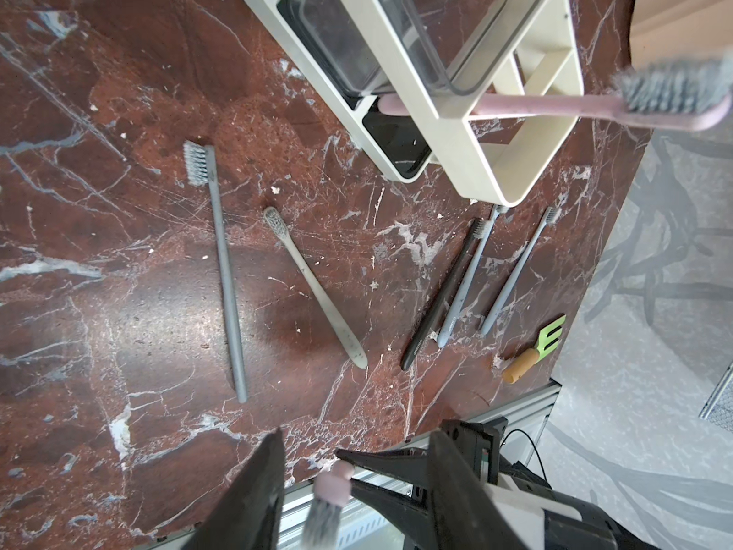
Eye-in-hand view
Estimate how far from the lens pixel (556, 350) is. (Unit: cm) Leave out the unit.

62.7

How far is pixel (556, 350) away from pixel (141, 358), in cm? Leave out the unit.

68.3

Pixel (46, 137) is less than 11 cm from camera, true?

no

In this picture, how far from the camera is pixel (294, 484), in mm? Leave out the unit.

334

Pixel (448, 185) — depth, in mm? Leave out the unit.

311

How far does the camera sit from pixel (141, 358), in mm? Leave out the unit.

203

